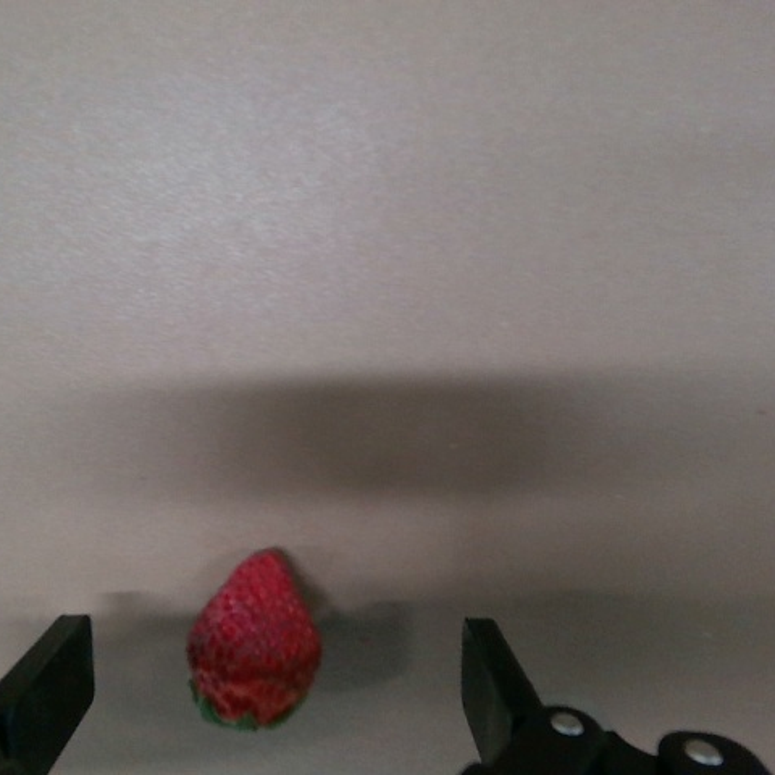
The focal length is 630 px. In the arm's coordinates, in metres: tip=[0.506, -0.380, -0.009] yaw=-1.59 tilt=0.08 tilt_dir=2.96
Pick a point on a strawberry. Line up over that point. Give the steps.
Strawberry: at (254, 641)
Going straight down, the gripper lands at: (279, 631)
Error right in the picture ≈ -0.003 m
Error up in the picture ≈ 0.010 m
Picture right, in the arm's axes = (cos(yaw), sin(yaw)) = (cos(-1.59), sin(-1.59)) = (-0.019, -1.000)
Picture up, in the arm's axes = (-sin(yaw), cos(yaw)) = (1.000, -0.019)
Move = error right × picture right + error up × picture up = -0.003 × (-0.019, -1.000) + 0.010 × (1.000, -0.019) = (0.010, 0.003) m
New position = tip + move = (0.506, -0.380) + (0.010, 0.003) = (0.516, -0.377) m
Length of the move = √(0.010² + 0.003²) = 0.010 m
Lined up before moving (within 0.02 m)? 0.010 < 0.02, so yes
